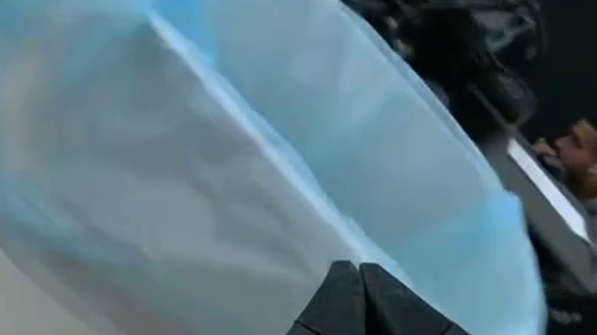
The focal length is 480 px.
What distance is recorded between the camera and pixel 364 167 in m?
0.34

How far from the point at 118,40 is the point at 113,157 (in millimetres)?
40

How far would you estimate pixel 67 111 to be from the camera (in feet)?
0.58

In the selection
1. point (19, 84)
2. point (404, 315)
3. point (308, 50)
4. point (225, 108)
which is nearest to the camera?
point (404, 315)

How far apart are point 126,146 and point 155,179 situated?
0.02 meters

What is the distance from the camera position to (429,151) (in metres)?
0.33

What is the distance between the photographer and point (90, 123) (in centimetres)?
17.5

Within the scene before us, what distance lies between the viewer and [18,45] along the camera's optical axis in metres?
0.18

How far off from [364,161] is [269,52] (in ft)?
0.32

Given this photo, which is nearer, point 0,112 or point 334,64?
point 0,112

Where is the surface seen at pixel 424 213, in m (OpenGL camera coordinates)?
(0.086, -0.031, -0.320)

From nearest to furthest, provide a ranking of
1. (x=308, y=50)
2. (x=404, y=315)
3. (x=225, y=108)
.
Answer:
(x=404, y=315), (x=225, y=108), (x=308, y=50)

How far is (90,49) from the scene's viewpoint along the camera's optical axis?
17.2 centimetres

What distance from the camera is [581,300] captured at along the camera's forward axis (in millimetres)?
551

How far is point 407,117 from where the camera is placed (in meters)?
0.33

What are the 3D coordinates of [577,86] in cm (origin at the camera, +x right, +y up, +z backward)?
(130.9, 38.2, -221.8)

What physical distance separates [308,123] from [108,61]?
18.8 centimetres

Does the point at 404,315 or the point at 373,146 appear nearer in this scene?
the point at 404,315

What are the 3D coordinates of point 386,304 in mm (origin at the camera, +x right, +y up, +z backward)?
(15, -24, -80)

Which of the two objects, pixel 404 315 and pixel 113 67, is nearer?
pixel 404 315

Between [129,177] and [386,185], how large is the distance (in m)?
0.20

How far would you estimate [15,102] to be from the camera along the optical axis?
183 millimetres
